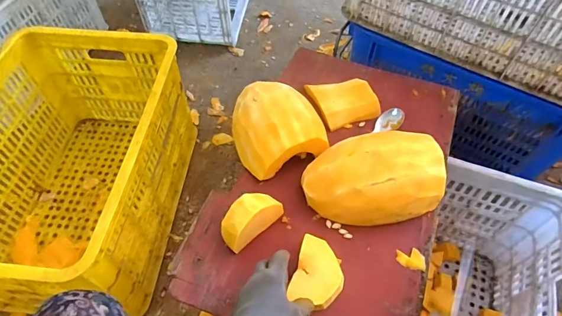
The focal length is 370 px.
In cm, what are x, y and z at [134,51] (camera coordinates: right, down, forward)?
(-31.0, -22.6, 79.0)

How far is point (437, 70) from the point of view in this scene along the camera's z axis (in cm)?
80.0

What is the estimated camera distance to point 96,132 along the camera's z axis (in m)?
0.94

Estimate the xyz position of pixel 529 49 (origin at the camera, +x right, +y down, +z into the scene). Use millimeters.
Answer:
(435, -190, 651)

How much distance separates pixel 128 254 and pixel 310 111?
15.56 inches

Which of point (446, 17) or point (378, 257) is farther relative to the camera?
point (446, 17)

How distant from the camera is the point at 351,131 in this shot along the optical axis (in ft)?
2.20

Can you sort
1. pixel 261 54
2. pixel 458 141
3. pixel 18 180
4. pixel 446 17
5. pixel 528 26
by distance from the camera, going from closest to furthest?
pixel 528 26 < pixel 446 17 < pixel 18 180 < pixel 458 141 < pixel 261 54

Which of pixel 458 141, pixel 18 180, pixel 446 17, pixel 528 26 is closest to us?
pixel 528 26

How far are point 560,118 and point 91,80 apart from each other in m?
1.00

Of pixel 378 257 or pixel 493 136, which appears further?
pixel 493 136

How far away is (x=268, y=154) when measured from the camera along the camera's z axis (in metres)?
0.58

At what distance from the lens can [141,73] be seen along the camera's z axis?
0.85m

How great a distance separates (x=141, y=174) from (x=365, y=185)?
391 mm

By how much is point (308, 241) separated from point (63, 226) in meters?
0.59

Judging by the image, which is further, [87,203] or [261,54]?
[261,54]

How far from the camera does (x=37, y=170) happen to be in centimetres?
83.9

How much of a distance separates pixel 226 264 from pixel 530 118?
26.31 inches

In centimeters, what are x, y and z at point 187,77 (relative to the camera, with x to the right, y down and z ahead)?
(-27.2, -23.4, 108.8)

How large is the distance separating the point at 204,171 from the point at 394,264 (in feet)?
1.78

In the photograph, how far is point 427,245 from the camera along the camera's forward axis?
531 millimetres

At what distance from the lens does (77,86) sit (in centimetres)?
88.4

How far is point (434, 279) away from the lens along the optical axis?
750 mm
